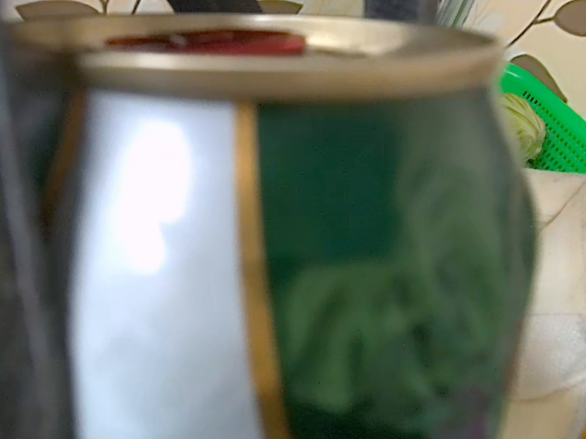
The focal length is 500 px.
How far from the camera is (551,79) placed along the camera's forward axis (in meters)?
0.730

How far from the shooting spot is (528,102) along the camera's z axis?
70.0 centimetres

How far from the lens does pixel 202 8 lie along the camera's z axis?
4.01 inches

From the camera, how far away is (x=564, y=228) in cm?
26.2

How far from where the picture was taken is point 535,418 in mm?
211
